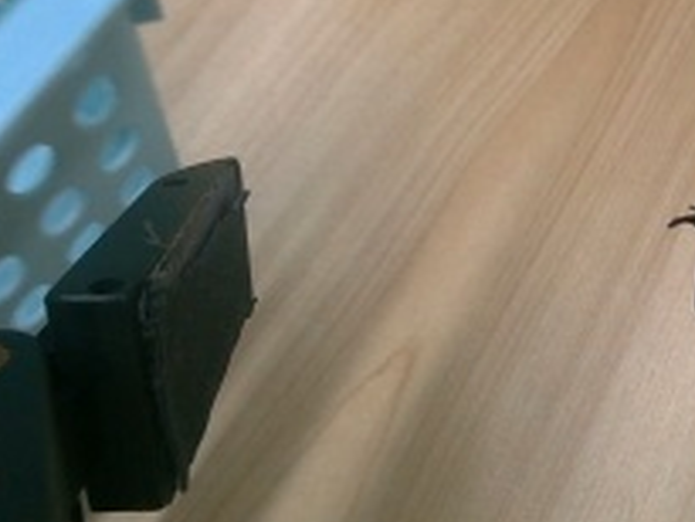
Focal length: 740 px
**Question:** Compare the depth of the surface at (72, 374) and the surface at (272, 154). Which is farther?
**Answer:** surface at (272, 154)

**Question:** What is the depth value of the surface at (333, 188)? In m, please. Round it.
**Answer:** 0.17

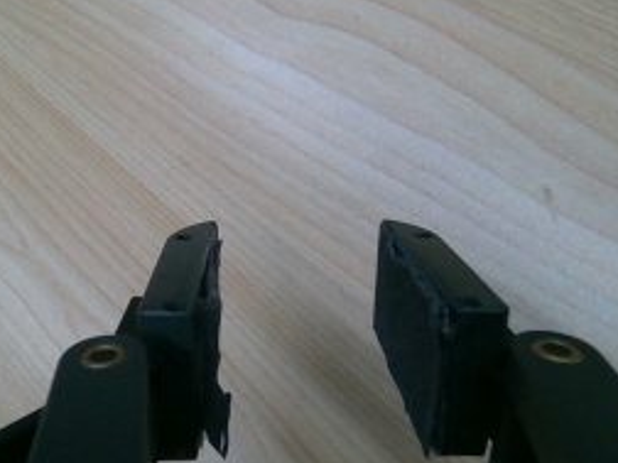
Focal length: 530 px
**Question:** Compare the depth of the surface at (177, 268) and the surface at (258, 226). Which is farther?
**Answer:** surface at (258, 226)

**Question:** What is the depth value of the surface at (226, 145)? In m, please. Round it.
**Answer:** 0.16

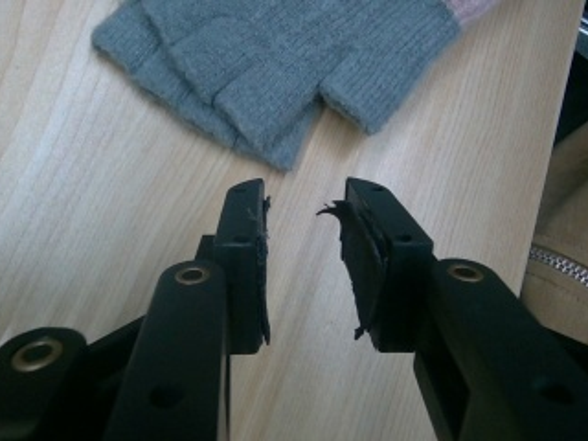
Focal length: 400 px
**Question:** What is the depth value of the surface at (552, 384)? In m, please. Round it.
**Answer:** 0.05

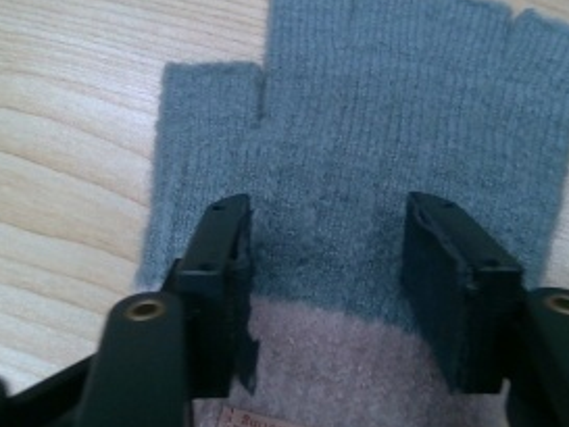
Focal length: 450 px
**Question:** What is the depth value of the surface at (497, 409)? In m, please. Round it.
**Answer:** 0.11

